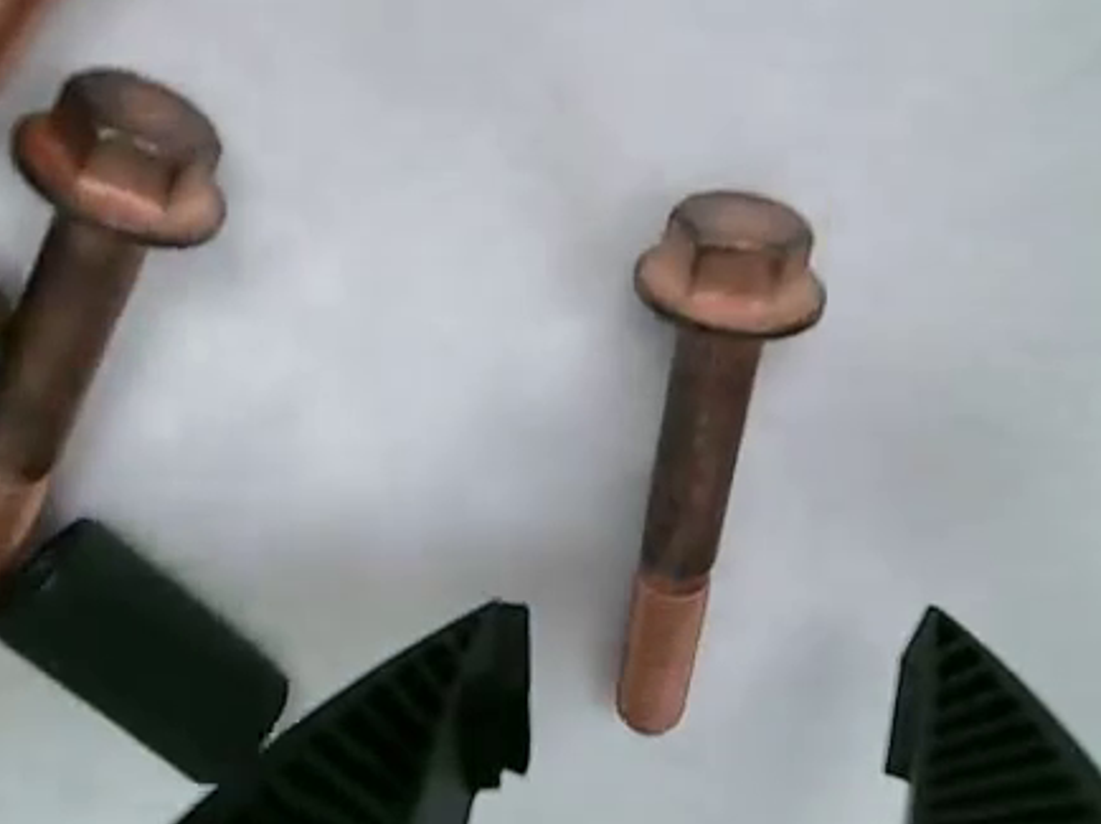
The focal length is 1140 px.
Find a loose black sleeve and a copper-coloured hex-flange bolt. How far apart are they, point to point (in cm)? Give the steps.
Loose black sleeve: at (140, 645), depth ≈ 14.2 cm
Copper-coloured hex-flange bolt: at (698, 432), depth ≈ 13.4 cm
Offset across the image ≈ 7.3 cm
Depth offset = 14.2 − 13.4 = 0.8 cm
Straight-line distance = √(offset across the image² + depth offset²) = √(7.3² + 0.8²) = 7.3 cm
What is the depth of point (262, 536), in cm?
15.1
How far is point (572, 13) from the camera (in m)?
0.12
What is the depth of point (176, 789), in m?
0.17
